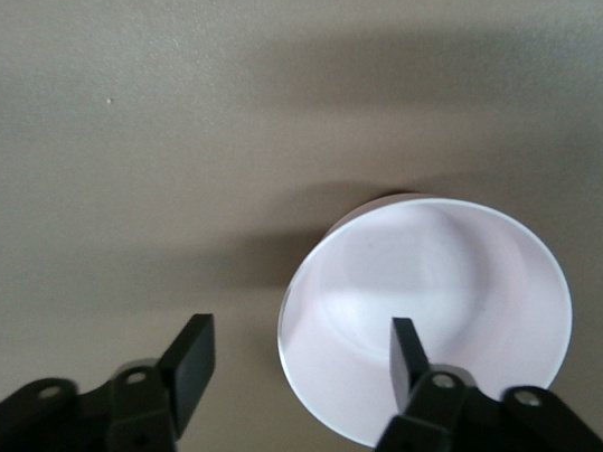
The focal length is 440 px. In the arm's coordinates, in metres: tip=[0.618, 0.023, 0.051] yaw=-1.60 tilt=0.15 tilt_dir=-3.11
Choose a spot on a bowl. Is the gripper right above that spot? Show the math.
Bowl: at (426, 297)
Going straight down, the gripper lands at: (304, 316)
Error right in the image ≈ 0.058 m
Error up in the image ≈ -0.003 m
Image right, in the arm's axes = (cos(yaw), sin(yaw)) = (cos(-1.60), sin(-1.60)) = (-0.029, -1.000)
Image up, in the arm's axes = (-sin(yaw), cos(yaw)) = (1.000, -0.029)
Move = error right * image right + error up * image up = 0.058 * (-0.029, -1.000) + (-0.003) * (1.000, -0.029) = (-0.005, -0.058) m
New position = tip + move = (0.618, 0.023) + (-0.005, -0.058) = (0.613, -0.035) m
Distance to move = sqrt((-0.005)^2 + (-0.058)^2) = 0.058 m
Lined up (within 0.02 m)? 0.058 >= 0.02, so no
